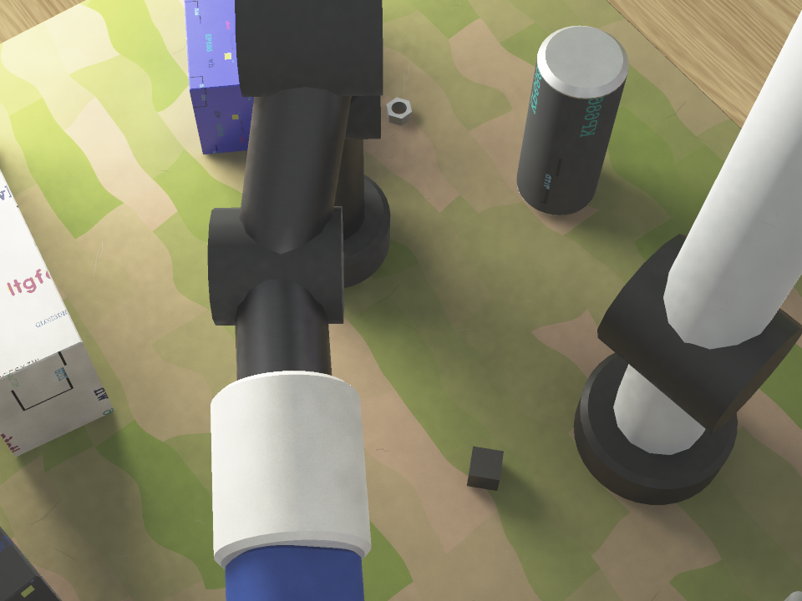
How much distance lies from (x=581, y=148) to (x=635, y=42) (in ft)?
0.587

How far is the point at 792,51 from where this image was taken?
0.481 metres

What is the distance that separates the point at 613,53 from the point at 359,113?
167mm

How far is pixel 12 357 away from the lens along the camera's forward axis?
0.680m

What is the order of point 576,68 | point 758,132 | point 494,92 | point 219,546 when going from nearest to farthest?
point 758,132
point 219,546
point 576,68
point 494,92

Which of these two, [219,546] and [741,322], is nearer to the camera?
[219,546]

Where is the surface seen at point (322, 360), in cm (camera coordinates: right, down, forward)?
(-3.6, 2.8, 59.2)

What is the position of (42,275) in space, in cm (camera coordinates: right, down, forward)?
(-19.9, -1.4, 70.4)

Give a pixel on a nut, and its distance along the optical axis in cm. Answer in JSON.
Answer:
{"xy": [398, 105], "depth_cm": 87.4}

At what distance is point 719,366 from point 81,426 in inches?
14.93

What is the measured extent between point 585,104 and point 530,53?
0.612ft

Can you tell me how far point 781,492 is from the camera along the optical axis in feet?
2.461

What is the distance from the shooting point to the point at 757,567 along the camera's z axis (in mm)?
728

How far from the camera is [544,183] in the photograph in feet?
2.644

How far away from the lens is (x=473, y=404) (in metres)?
0.774

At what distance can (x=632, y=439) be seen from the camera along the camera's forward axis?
2.365ft

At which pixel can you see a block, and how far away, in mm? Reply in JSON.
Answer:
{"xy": [484, 468], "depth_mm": 735}

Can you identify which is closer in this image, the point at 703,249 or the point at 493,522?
the point at 703,249

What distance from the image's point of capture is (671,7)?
6.349 ft
